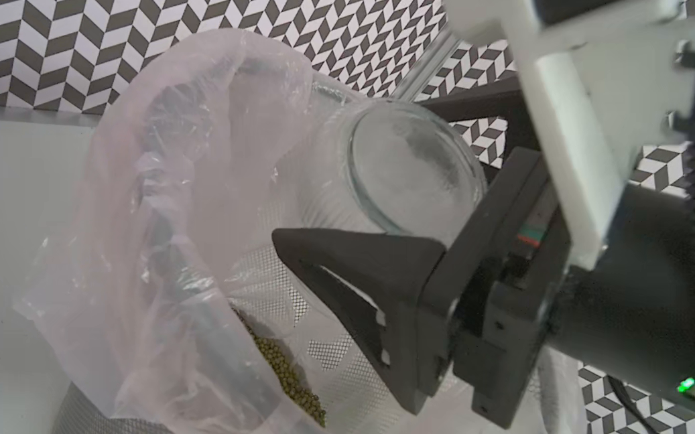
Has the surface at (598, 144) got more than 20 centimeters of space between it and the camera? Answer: No
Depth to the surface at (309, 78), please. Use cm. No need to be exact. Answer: 26 centimeters
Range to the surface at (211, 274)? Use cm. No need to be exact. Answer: 14 centimeters
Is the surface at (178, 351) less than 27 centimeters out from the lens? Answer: Yes
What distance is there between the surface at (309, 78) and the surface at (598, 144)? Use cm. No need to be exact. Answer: 17 centimeters
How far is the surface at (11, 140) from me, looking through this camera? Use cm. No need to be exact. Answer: 44 centimeters
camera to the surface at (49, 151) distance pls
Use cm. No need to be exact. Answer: 46 centimeters
